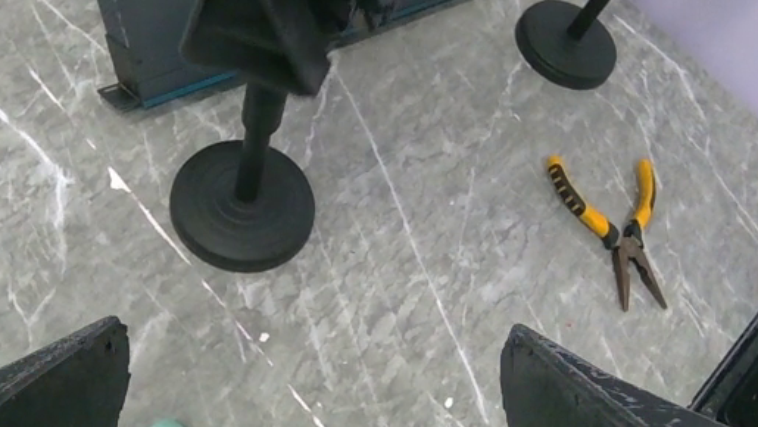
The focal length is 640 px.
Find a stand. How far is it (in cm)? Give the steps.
Location: (239, 198)
Opposite edges: (207, 147), (310, 230)
Size in pixels = sqrt((310 - 207)^2 + (230 - 147)^2) = 132 px
Physical size ≈ 10.2 cm
Depth = focal length * physical size / size in pixels = 640 * 10.2 / 132 = 49.5 cm
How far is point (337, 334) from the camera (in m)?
0.467
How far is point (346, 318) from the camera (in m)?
0.473
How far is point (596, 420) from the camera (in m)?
0.094
